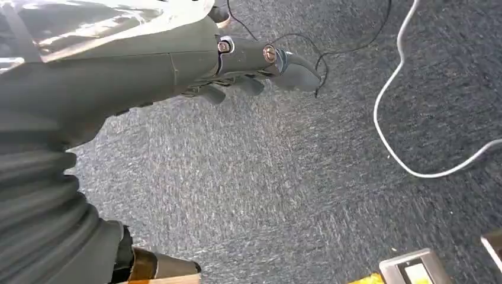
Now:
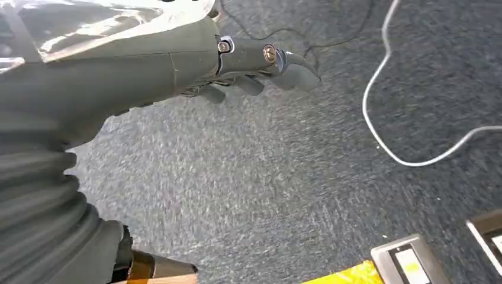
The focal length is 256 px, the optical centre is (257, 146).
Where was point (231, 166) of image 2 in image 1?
[238, 171]
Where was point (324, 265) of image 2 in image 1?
[331, 277]
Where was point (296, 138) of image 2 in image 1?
[304, 145]
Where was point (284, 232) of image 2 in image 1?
[290, 240]
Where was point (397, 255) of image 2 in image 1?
[406, 269]
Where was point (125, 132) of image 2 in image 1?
[133, 133]
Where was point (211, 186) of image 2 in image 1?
[217, 191]
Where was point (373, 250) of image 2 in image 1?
[381, 263]
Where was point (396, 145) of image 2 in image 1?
[408, 155]
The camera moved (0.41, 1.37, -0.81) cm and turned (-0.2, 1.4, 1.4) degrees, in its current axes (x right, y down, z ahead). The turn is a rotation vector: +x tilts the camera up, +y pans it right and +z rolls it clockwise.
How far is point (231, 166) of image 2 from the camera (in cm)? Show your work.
Match in image 1: (238, 171)
Lens distortion: small
With the camera's turn undone = (238, 171) rotated by (0.2, -1.4, -1.4) degrees = (232, 171)
Disparity in y = 171 - 166 = 5 px, too small to triangulate
Depth: about 72.5 cm
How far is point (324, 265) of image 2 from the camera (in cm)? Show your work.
Match in image 1: (331, 277)
Lens distortion: small
With the camera's turn undone = (331, 277) rotated by (0.2, -1.4, -1.4) degrees = (327, 273)
Disparity in y = 273 - 265 = 8 px, too small to triangulate
Depth: about 57.7 cm
